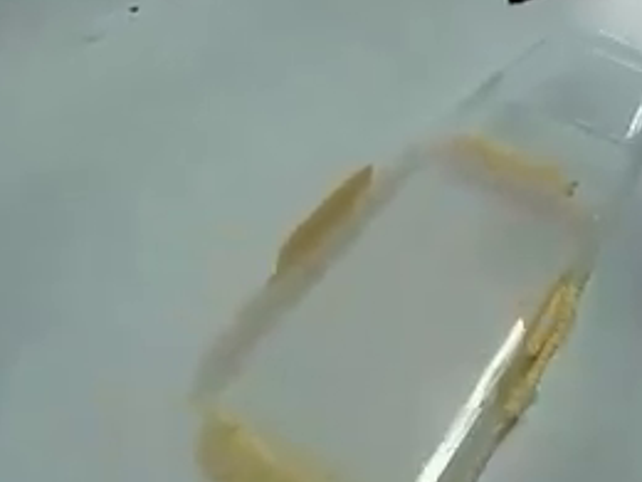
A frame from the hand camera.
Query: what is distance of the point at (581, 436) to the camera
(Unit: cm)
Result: 16.3 cm
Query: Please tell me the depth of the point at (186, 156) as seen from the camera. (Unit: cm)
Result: 29.0 cm
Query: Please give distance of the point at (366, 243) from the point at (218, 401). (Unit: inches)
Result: 3.7 in
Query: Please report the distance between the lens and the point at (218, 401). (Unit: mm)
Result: 191 mm
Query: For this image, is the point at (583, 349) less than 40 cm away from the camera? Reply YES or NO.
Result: YES
